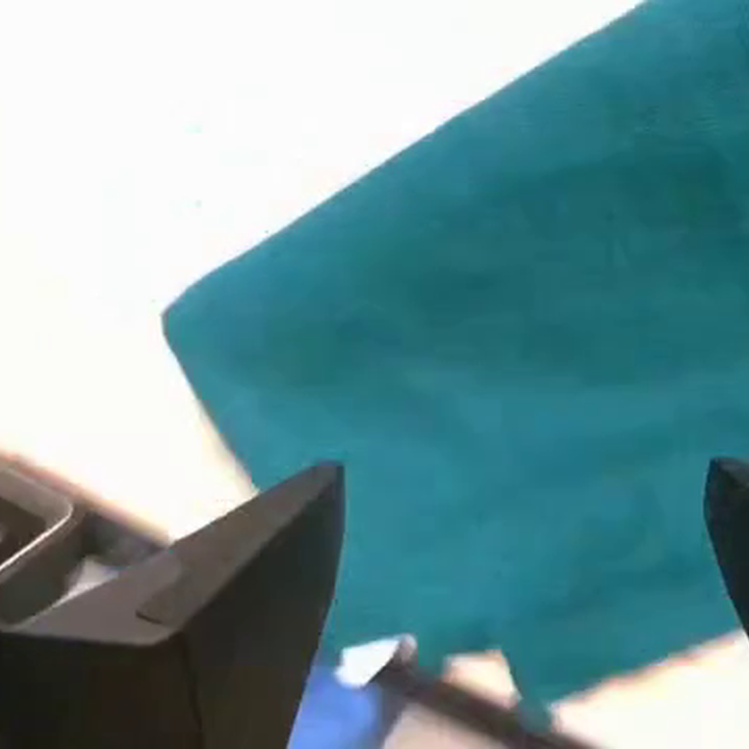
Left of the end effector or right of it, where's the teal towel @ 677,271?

right

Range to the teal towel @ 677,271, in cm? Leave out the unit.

14

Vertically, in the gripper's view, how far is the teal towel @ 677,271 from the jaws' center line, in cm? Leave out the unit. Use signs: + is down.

-3

